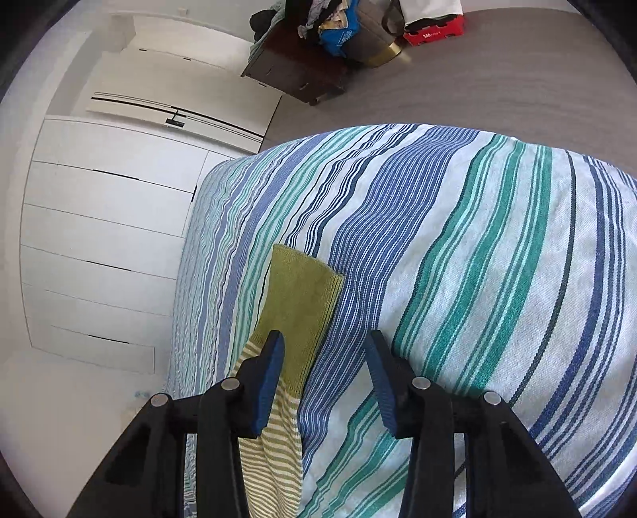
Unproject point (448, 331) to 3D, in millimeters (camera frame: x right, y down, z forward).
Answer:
(53, 24, 92)

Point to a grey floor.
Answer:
(458, 79)

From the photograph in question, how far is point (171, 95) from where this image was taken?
1523mm

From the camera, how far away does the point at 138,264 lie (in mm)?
1691

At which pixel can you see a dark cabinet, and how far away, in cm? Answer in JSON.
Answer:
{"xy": [294, 75], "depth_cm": 101.1}

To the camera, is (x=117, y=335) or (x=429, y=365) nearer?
(x=429, y=365)

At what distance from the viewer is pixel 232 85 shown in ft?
5.966

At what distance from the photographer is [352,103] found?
103.0 cm

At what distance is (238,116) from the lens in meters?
1.979

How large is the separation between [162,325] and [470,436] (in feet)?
8.314

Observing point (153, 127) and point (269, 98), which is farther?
point (269, 98)

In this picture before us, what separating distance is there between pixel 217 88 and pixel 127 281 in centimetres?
203.2

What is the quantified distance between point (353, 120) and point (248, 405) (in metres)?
1.236

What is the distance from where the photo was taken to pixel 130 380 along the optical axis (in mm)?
1802

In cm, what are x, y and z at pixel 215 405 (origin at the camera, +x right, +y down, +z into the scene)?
(-3.4, 4.1, 6.4)

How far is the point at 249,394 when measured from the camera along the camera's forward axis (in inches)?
2.88

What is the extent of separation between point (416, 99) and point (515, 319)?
98.1 cm

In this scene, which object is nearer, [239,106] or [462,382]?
[462,382]

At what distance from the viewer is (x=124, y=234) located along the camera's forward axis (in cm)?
154.5
